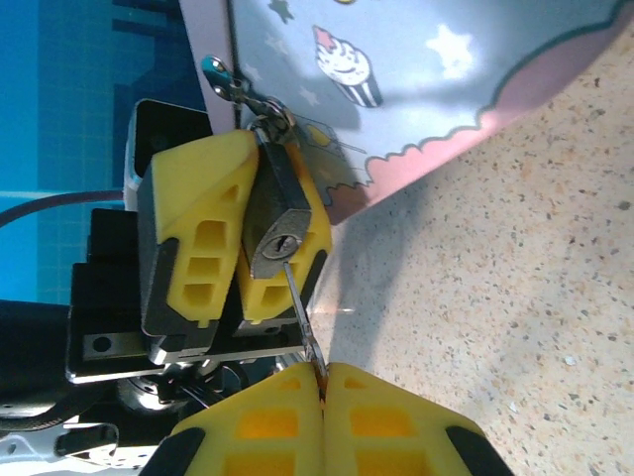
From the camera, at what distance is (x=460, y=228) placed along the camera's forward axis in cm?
22.0

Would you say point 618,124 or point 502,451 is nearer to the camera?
point 618,124

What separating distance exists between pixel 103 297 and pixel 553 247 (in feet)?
0.59

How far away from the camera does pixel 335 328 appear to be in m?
0.42

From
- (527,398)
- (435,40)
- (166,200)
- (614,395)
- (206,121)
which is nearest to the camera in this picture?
(435,40)

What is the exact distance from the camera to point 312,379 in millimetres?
82

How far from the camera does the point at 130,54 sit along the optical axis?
2.156 feet

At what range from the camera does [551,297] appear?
6.32 inches

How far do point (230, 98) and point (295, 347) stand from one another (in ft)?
0.34

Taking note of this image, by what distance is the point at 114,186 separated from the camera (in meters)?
0.66

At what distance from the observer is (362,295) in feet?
1.16

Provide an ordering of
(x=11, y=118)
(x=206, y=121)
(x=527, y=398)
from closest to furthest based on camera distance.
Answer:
(x=527, y=398), (x=206, y=121), (x=11, y=118)

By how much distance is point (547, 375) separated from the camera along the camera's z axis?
0.16 m

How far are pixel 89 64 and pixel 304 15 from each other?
2.370 ft

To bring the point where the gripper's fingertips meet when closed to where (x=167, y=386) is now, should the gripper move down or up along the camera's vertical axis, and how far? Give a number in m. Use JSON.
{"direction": "down", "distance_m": 0.034}

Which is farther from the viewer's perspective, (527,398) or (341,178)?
(527,398)

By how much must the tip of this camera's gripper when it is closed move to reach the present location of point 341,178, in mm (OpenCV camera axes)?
(5, -53, 22)

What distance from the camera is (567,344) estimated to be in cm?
15.3

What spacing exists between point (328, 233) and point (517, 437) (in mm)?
134

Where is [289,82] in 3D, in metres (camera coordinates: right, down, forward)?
(-0.007, -0.041, 0.101)

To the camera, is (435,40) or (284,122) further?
(284,122)

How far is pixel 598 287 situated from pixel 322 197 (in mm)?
107

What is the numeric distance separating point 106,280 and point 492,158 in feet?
0.61

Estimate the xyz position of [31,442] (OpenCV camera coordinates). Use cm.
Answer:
(-18.3, 12.8, 24.5)

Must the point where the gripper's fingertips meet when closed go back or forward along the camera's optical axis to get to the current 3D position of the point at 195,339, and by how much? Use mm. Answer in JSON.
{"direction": "forward", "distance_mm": 44}

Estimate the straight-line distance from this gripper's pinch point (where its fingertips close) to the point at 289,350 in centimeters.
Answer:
7.8

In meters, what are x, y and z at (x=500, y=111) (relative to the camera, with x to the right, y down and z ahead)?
(0.029, -0.021, 0.062)
